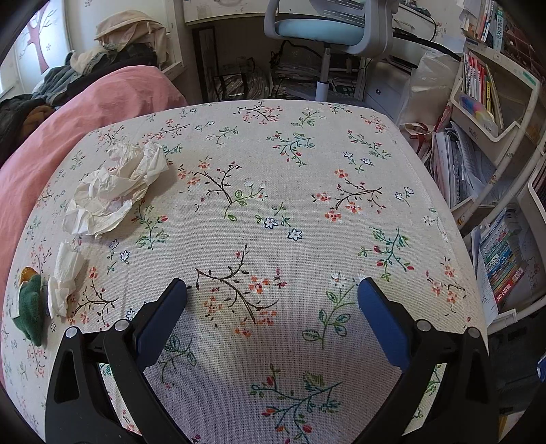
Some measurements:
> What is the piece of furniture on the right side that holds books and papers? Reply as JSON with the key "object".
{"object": "shelf"}
> I'd like the distance from the camera to the spot at pixel [249, 76]. (Unit: mm) Use a full sentence.
From the lens, the spot at pixel [249, 76] is about 1005 mm away.
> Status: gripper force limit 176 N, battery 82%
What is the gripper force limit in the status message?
176 N
> Depth estimate for the tablecloth at [341, 164], please. (Unit: mm) Use a full sentence.
In camera coordinates, the tablecloth at [341, 164] has a depth of 170 mm.
> Calculate the distance from the spot at pixel [183, 124] to the tablecloth at [341, 164]. (Unit: mm) Use a full sentence.
From the spot at pixel [183, 124] to the tablecloth at [341, 164] it is 184 mm.
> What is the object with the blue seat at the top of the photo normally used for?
It is used for sitting on.
> Estimate depth: the spot at pixel [439, 168]. (Unit: mm) Use a full sentence.
The camera is separated from the spot at pixel [439, 168] by 544 mm.
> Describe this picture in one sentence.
Two black gripper fingers reach over a surface covered in a pale floral cloth, with crumpled white items on the left and a chair and shelves in the background.
